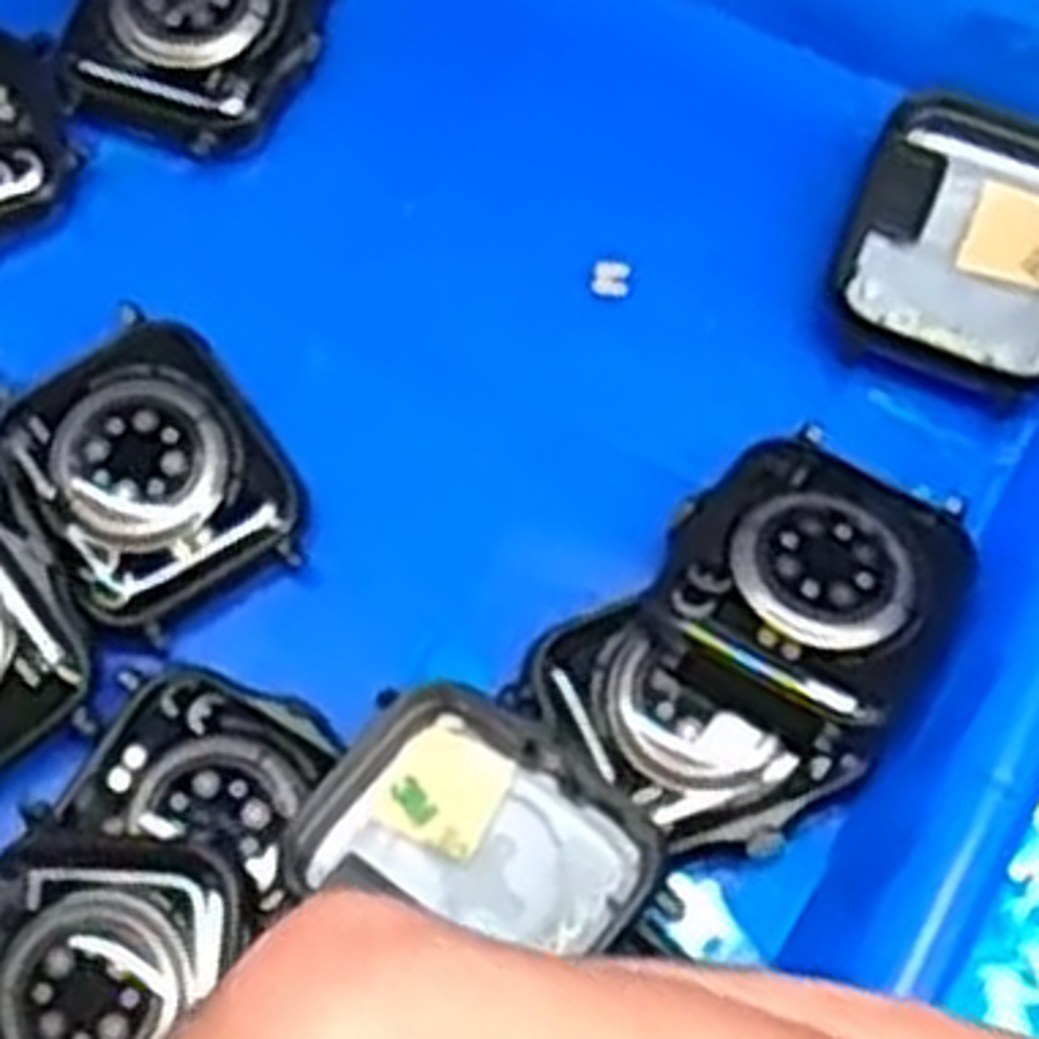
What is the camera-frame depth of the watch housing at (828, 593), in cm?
29.4
